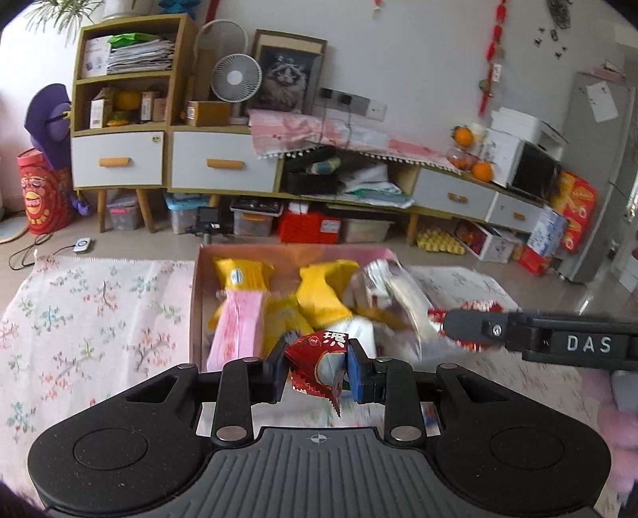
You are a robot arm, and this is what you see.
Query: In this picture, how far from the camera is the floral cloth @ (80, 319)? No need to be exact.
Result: 240 mm.
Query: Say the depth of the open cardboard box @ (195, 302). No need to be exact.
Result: 255 mm.
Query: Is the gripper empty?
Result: No, it is holding a small red packet.
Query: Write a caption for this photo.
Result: A black gripper holds a small packet in front of a box of snacks in a home.
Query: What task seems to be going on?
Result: A gripper seems to be moving a snack packet into or out of a box of snacks.
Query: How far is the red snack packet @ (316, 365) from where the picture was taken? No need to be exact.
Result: 127 mm.
